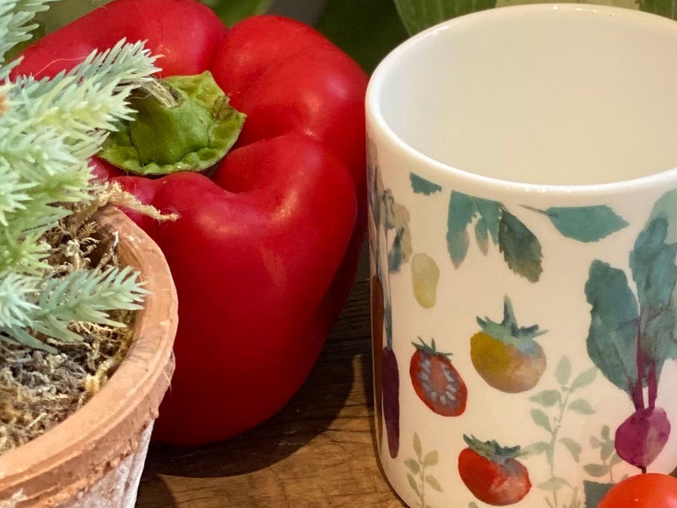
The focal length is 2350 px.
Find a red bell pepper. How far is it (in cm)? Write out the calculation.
Position in the image: (234, 193)
Endpoints: (201, 3), (272, 414)
Size in the image = sqrt((272 - 201)**2 + (414 - 3)**2) = 417 px
Real size ~ 9.5 cm
Distance from the camera = focal length * real size / size in the image = 2350 * 9.5 / 417 = 53.5 cm
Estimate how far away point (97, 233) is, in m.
0.487
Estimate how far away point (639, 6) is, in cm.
56.9
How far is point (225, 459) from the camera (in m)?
0.550
